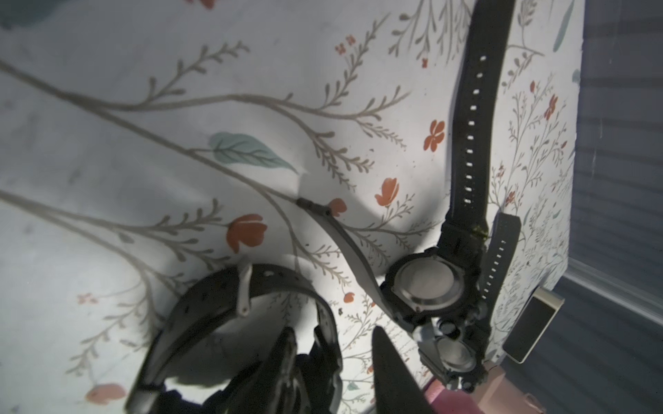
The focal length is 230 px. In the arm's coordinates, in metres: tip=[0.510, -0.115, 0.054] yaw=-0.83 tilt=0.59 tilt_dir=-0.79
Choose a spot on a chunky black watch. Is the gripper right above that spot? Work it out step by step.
Chunky black watch: pixel (438, 292)
Spot straight below the gripper: (313, 312)
Offset right in the image ≈ 0.064 m
Offset up in the image ≈ -0.006 m, ignoring height (the point only appears above the landing spot because of the viewpoint)
Image right, in the arm's axes = (cos(yaw), sin(yaw)) = (cos(-0.83), sin(-0.83)) = (0.675, -0.738)
Image up, in the arm's axes = (-sin(yaw), cos(yaw)) = (0.738, 0.675)
Move = offset right × image right + offset up × image up = 0.064 × (0.675, -0.738) + (-0.006) × (0.738, 0.675) = (0.039, -0.051) m
Goal = tip + move = (0.510, -0.115) + (0.039, -0.051) = (0.549, -0.166) m
Length of the move = √(0.039² + (-0.051)²) = 0.064 m
Lined up (within 0.02 m)? 0.064 ≥ 0.02, so no
